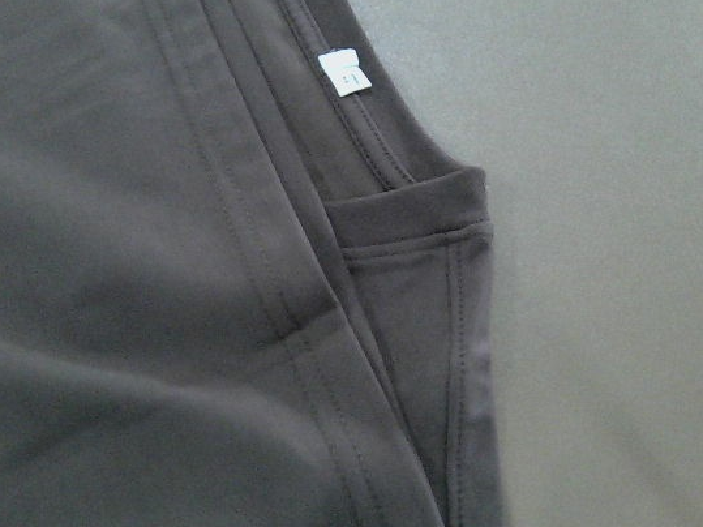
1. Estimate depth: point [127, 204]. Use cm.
Roughly 19.8 cm from the viewpoint.
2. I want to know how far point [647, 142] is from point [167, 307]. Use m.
Around 0.164 m.
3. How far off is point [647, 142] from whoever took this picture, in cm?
Roughly 19.8 cm.
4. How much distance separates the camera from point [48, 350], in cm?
About 18.3 cm.
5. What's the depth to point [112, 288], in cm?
Around 18.9 cm.
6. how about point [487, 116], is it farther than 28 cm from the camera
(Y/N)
N.
